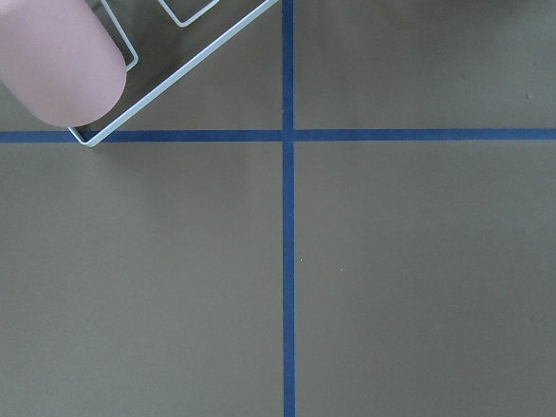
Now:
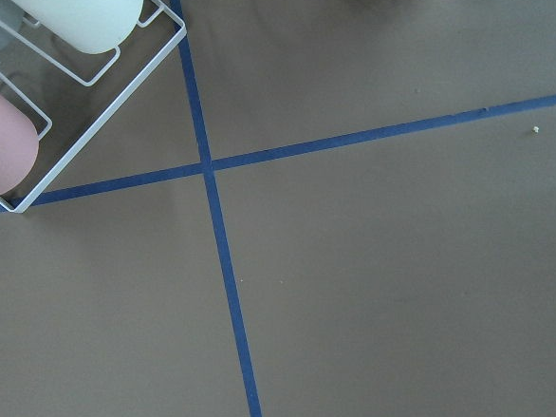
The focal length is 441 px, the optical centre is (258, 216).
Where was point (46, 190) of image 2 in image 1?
[120, 128]
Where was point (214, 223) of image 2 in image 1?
[284, 196]
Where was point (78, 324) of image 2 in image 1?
[129, 269]
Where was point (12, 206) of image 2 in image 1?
[84, 139]
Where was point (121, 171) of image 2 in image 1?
[199, 123]
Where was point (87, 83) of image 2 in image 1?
[181, 23]
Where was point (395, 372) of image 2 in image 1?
[438, 384]
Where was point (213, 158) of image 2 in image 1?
[295, 127]
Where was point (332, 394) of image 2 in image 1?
[370, 392]
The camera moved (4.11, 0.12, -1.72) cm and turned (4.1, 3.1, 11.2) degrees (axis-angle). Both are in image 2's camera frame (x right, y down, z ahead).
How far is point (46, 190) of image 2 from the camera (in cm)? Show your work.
In image 1: (120, 128)
Lens distortion: small
With the camera's turn undone = (120, 128) rotated by (-4.1, -3.1, -11.2) degrees = (83, 190)
Disparity in x = 83 - 46 = 37 px
Pixels from centre = 83 - 258 = -175 px
Depth = (focal length · move right - pixels from centre · move ahead) / disparity = (441 · 4.11 - (-175) · (-1.72)) / 37 = (1812.51 - 301) / 37 = 1511.51 / 37 = 40.9 cm
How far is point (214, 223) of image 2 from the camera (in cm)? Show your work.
In image 1: (284, 196)
Lens distortion: small
With the camera's turn undone = (284, 196) rotated by (-4.1, -3.1, -11.2) degrees = (259, 225)
Disparity in x = 259 - 214 = 45 px
Pixels from centre = 259 - 258 = 1 px
Depth = (focal length · move right - pixels from centre · move ahead) / disparity = (441 · 4.11 - 1 · (-1.72)) / 45 = (1812.51 - (-1.72)) / 45 = 1814.23 / 45 = 40.3 cm
